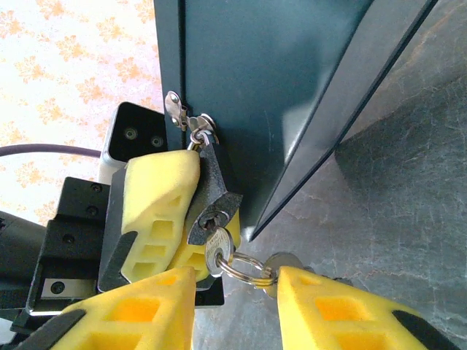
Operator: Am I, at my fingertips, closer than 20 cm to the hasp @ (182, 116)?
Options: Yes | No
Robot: Yes
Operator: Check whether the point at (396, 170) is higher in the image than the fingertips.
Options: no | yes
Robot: yes
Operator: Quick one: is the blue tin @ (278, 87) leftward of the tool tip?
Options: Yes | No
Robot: No
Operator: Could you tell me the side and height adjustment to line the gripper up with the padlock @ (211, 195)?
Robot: left by 0.9 cm, up by 1.9 cm
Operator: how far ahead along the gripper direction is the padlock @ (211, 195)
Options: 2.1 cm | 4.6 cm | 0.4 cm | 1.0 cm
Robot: 2.1 cm
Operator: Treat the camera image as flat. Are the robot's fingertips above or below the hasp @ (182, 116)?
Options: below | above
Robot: below
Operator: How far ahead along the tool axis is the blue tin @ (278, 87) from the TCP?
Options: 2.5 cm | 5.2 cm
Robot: 2.5 cm
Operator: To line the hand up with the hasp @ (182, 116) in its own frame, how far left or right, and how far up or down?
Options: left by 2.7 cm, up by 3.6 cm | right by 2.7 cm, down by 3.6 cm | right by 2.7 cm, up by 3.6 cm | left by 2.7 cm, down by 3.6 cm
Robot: left by 2.7 cm, up by 3.6 cm
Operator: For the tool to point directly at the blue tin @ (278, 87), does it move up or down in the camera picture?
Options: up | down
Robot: up
